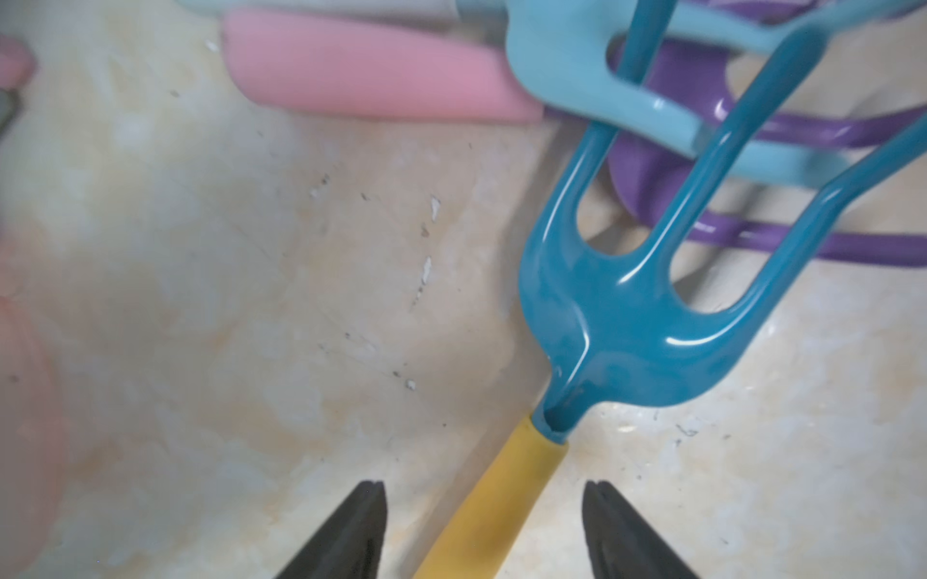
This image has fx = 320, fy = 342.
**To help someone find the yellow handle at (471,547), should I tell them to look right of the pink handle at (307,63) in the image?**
Yes.

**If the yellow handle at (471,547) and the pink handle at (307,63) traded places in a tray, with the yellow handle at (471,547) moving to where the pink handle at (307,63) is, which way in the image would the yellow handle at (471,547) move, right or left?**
Left.

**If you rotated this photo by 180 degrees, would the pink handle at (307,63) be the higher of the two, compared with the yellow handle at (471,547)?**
No.

